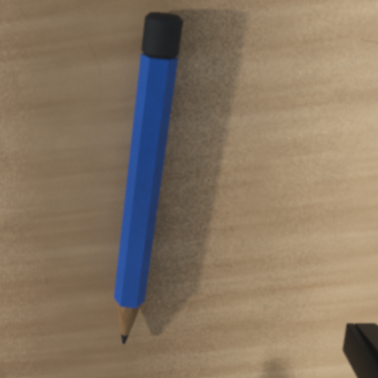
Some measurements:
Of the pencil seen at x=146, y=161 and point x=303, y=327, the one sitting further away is point x=303, y=327.
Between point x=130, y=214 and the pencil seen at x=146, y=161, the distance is 1.7 cm.
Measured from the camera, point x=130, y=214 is 15.8 cm away.
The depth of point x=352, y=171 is 16.4 cm.
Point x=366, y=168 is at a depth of 16.4 cm.
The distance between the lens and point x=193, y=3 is 14.4 cm.
